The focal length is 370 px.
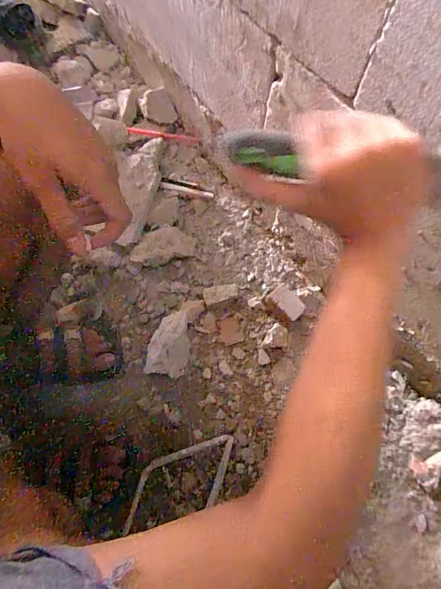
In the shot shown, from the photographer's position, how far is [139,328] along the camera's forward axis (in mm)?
687

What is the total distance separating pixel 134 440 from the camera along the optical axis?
2.000 feet

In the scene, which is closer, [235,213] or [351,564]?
[351,564]

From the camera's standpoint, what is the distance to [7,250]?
63.8 cm

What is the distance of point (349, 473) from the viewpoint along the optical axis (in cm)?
60.5

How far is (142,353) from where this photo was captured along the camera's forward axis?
66.9 cm

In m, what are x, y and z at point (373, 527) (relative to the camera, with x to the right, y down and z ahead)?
(0.235, 0.356, 0.566)

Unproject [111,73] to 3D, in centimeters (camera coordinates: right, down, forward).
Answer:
(-26.1, -52.6, 88.0)

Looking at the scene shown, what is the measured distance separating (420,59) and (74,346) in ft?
2.050

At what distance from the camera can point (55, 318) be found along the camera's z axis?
0.669 m

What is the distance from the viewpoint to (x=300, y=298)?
0.698 meters

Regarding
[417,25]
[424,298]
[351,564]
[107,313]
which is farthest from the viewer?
[107,313]

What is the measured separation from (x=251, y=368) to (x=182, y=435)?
6.47 inches

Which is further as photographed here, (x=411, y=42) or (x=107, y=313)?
(x=107, y=313)

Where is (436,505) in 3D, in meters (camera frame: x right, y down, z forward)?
(0.325, 0.317, 0.556)

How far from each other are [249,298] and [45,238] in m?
0.386

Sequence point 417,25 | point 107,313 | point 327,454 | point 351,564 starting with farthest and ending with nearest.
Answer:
point 107,313
point 327,454
point 351,564
point 417,25

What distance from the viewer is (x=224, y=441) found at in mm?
616

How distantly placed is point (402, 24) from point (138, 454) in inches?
24.92

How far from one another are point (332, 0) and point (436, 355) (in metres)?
0.437

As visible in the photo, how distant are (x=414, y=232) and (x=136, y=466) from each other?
1.713 feet

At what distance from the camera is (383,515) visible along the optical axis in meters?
0.570

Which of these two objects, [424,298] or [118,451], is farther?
[118,451]
